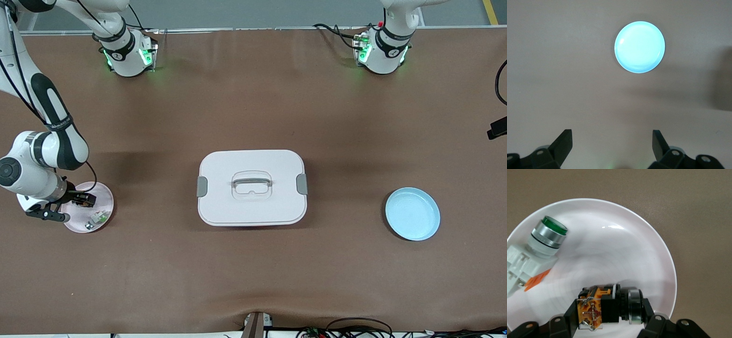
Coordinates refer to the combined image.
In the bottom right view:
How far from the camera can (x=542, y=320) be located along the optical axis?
15.6 cm

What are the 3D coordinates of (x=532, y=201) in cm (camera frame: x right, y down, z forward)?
(-9.2, -5.5, 14.1)

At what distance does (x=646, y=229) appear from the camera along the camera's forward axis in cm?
13.6

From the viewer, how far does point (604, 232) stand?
0.143 metres

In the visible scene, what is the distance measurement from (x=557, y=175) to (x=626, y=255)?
4.29 inches

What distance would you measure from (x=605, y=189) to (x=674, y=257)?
4.21 inches

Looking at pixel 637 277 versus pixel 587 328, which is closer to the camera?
pixel 587 328

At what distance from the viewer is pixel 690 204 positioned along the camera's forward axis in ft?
0.482

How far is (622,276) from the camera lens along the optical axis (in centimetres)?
15.3

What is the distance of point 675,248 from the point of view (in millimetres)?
154

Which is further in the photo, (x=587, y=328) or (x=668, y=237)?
(x=668, y=237)

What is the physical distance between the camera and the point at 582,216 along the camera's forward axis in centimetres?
13.7

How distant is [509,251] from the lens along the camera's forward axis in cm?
11.2

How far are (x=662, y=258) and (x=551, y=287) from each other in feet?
0.418

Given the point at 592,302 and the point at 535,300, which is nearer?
the point at 592,302

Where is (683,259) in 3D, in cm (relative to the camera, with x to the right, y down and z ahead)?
(7.3, 0.7, 15.7)

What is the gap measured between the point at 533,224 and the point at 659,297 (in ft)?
0.493
